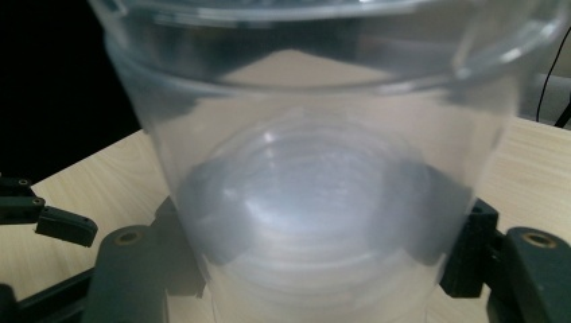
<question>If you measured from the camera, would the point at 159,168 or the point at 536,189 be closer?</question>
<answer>The point at 536,189</answer>
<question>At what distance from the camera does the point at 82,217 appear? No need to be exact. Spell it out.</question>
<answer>Two hundred thirty-seven millimetres</answer>
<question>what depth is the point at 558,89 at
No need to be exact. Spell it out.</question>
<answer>One thousand one hundred one millimetres</answer>
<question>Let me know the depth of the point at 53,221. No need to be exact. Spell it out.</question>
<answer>Two hundred twenty millimetres</answer>
